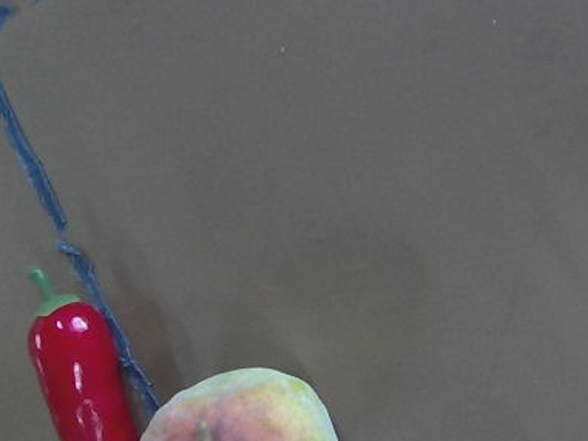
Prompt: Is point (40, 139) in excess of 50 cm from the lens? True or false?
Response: False.

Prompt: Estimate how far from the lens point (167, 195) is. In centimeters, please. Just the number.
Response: 33.0

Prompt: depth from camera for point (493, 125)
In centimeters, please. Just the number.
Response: 28.5

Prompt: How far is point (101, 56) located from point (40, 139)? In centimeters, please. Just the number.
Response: 5.0

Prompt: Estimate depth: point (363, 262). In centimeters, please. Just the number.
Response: 30.7

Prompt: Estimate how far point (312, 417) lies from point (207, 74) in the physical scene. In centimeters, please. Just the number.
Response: 15.3

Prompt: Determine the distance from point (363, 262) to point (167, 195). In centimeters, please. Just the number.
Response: 9.5

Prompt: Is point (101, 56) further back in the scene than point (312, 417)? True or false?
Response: True.

